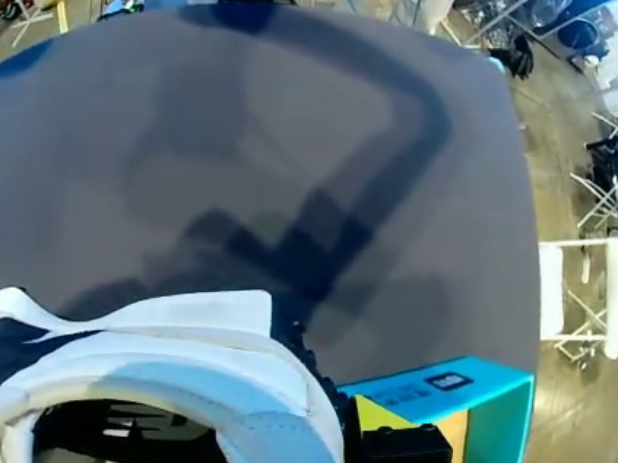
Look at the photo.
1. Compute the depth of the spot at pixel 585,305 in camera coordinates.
I'd say 1.589 m.
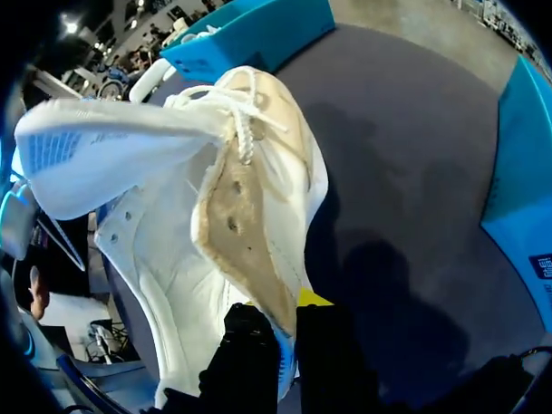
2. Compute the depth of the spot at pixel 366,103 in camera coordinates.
I'd say 0.216 m.
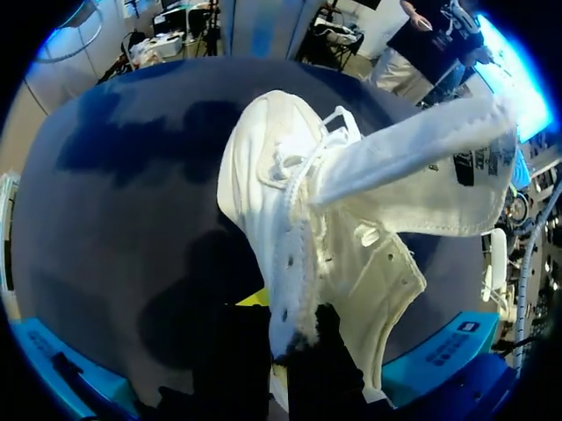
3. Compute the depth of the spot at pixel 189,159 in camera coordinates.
I'd say 0.226 m.
